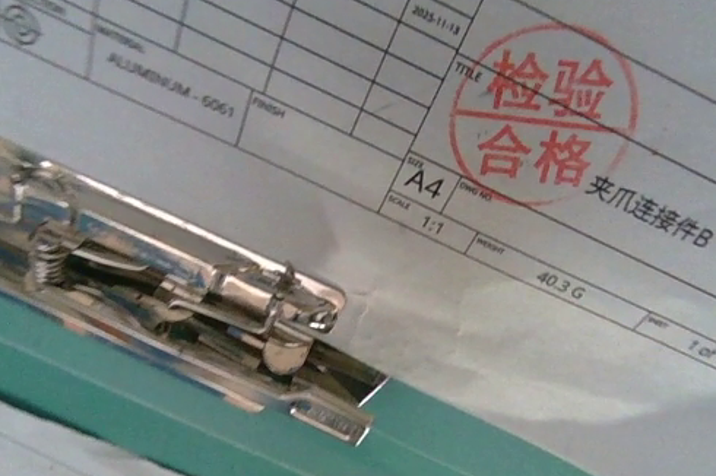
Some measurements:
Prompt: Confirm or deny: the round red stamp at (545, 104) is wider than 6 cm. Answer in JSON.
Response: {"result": false}

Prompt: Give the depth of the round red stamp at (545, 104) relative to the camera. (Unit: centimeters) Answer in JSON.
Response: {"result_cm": 8.3}

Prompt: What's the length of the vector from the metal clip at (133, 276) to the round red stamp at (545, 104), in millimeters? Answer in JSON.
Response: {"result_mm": 80}

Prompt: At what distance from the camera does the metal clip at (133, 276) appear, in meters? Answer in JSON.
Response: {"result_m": 0.112}

